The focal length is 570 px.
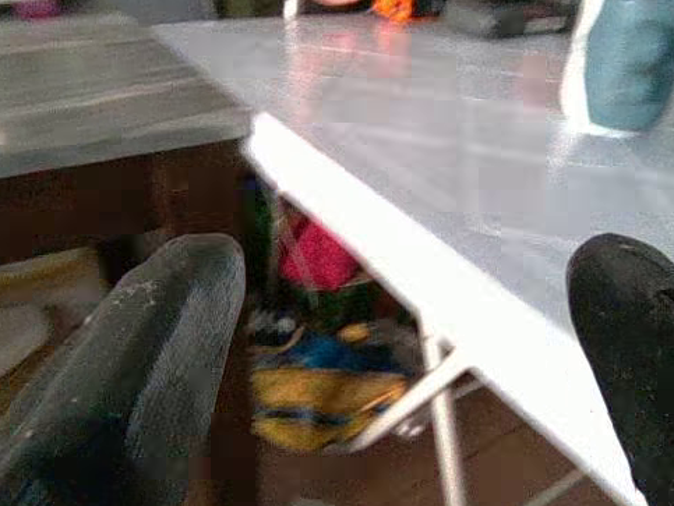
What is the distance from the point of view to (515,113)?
42.1 cm

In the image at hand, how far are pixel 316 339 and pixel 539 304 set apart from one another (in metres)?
0.670

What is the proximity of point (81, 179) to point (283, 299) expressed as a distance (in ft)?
1.964

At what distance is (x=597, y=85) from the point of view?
1.219ft

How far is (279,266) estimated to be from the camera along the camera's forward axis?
94.1cm

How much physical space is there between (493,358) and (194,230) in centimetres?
27.7

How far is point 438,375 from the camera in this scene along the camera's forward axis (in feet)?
2.052

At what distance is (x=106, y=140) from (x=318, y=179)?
0.136 m

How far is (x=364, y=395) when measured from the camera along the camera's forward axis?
80.8cm

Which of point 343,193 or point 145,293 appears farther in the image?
point 343,193

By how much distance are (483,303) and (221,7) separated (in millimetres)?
733

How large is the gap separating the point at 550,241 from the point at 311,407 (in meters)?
0.633

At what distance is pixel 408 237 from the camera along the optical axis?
280 mm

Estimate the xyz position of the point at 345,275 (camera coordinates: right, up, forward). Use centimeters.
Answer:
(1.2, -3.6, 94.8)

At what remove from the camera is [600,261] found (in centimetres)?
9.0

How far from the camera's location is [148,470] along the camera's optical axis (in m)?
0.065

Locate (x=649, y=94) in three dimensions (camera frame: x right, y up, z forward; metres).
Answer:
(0.207, 0.106, 0.360)

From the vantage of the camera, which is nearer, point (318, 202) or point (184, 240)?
point (184, 240)

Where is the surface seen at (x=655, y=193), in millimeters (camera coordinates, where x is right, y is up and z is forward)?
(184, 35, 317)

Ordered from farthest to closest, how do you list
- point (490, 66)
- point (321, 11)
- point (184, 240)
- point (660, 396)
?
point (321, 11), point (490, 66), point (184, 240), point (660, 396)

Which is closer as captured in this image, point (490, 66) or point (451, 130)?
point (451, 130)

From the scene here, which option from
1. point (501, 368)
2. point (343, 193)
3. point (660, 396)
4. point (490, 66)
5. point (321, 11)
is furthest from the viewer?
point (321, 11)

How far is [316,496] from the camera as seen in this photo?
3.029 ft
